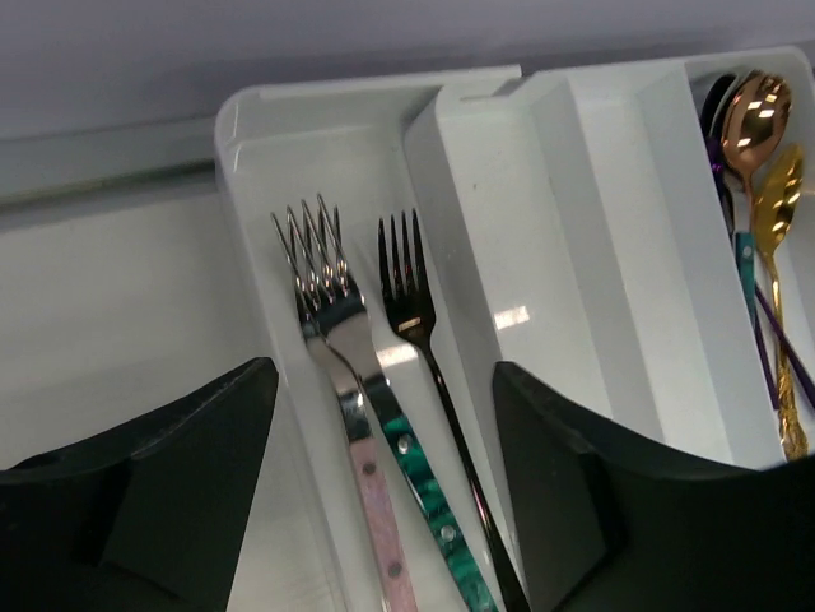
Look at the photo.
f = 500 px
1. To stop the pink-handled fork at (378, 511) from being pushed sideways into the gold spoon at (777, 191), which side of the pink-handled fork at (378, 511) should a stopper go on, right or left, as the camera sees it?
right
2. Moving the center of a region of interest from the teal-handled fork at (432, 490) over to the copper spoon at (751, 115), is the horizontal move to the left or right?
right
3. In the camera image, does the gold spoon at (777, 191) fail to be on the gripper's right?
no
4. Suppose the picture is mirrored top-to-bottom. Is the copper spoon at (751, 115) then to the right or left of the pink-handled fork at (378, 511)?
right
